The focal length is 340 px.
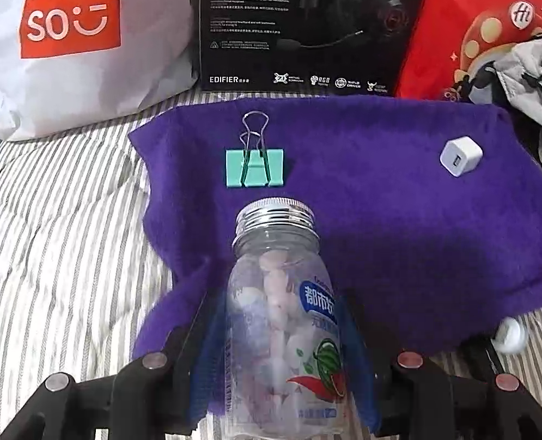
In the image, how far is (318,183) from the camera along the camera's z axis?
0.253 m

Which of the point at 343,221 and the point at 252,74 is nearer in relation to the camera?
the point at 343,221

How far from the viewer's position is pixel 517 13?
224 mm

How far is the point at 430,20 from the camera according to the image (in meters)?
0.260

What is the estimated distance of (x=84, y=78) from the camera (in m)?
0.221

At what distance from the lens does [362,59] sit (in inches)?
11.95

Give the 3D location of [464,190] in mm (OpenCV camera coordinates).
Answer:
(173, -25, 263)

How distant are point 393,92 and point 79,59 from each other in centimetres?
31.5

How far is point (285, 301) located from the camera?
9.3 cm

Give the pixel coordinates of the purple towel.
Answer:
(395,215)

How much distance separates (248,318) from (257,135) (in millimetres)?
197

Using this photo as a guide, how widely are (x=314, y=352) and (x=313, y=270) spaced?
0.085 ft

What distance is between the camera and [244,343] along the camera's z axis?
94 millimetres

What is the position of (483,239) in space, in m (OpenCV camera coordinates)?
(0.172, 0.017, 0.232)

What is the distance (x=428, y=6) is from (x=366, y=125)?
14.3cm

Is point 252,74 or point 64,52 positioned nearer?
point 64,52

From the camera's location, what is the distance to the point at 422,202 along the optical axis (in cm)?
25.0
